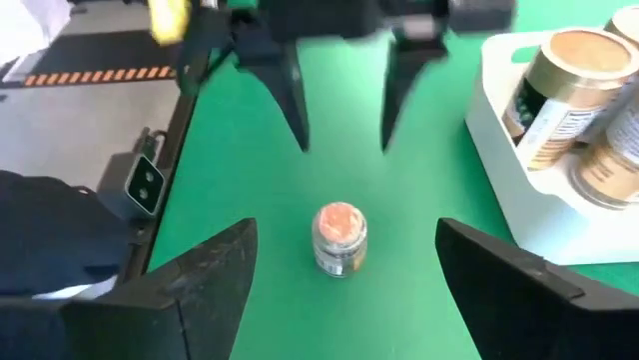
Estimate the camera's range to the orange-brown cap @ 339,238. Tell me briefly.
Answer: Its depth is about 8.5 inches.
